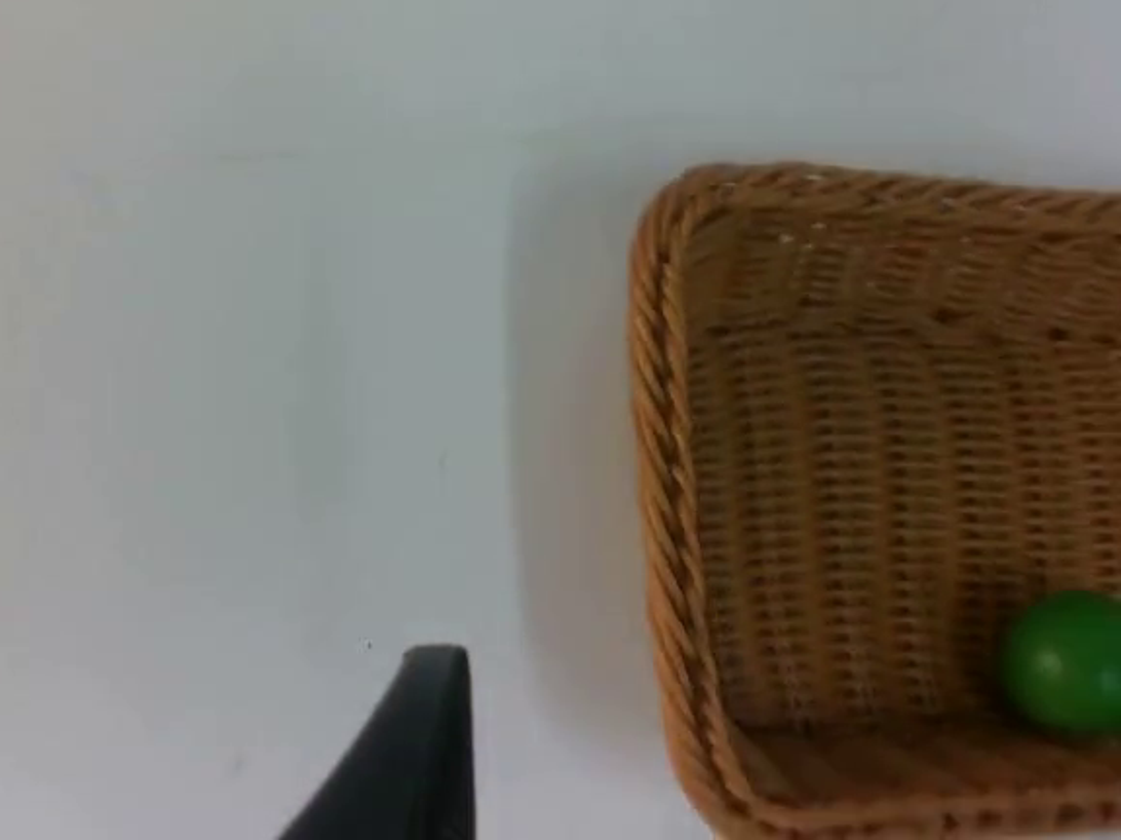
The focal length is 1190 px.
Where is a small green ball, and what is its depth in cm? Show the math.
Position in the image: (1063, 649)
Endpoints: (1060, 593), (1060, 729)
Size in the image = 729 − 593 = 136 px
True size ≈ 4.1 cm
Depth = focal length × true size / size in the image = 1190 × 4.1 / 136 = 35.9 cm
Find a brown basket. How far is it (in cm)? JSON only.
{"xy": [876, 357], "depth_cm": 40.8}
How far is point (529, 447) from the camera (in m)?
0.381
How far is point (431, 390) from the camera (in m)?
0.378
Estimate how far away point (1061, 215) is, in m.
0.371
